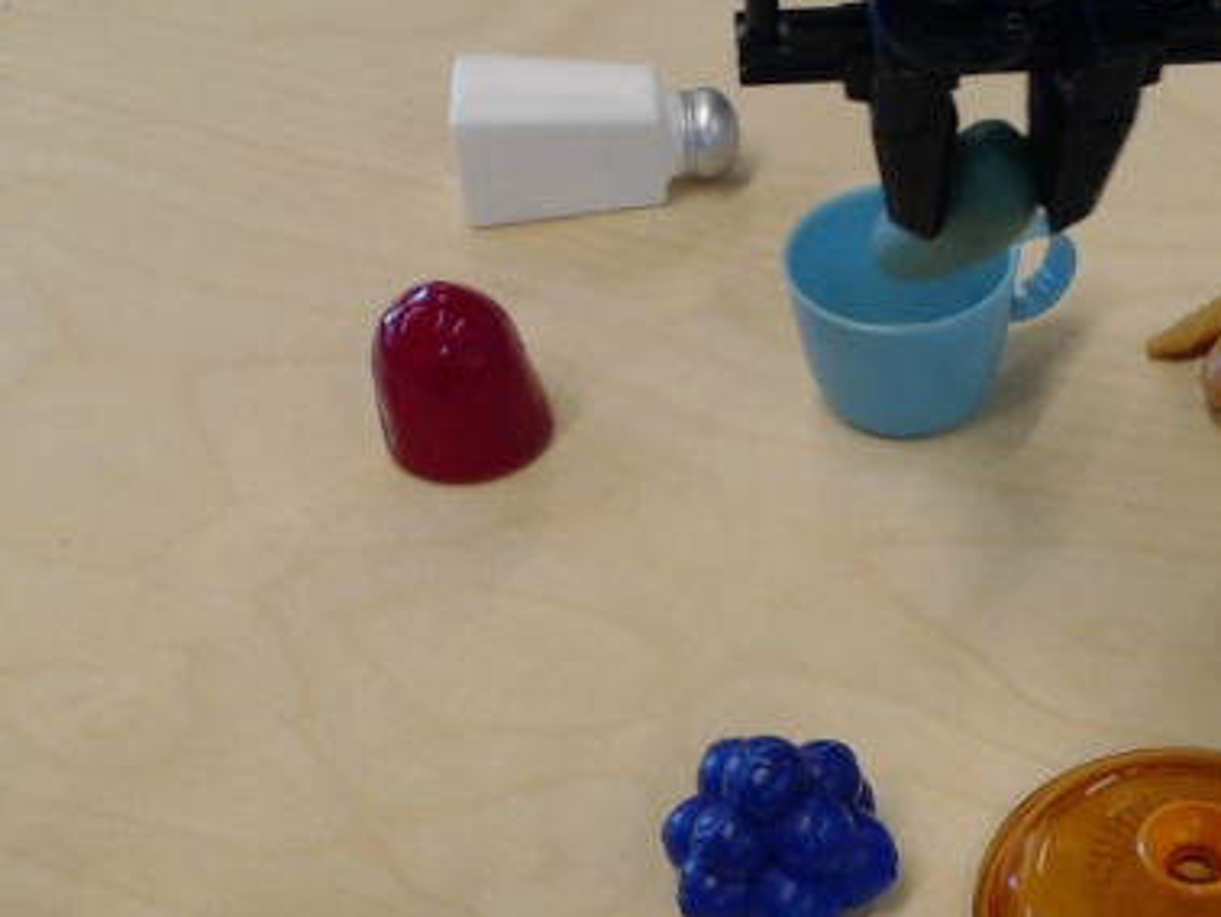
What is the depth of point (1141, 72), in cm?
36.9
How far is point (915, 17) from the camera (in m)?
0.361
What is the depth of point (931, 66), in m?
0.364
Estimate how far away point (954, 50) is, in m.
0.371
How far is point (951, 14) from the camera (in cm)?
37.1
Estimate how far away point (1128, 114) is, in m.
0.378
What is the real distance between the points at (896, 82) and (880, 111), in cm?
0.8
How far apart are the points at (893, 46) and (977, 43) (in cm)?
1.8
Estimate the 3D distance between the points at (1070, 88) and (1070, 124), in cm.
0.7
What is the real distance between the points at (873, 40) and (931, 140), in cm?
2.4
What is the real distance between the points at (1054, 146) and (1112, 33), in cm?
3.5
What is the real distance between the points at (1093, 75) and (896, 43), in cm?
3.8
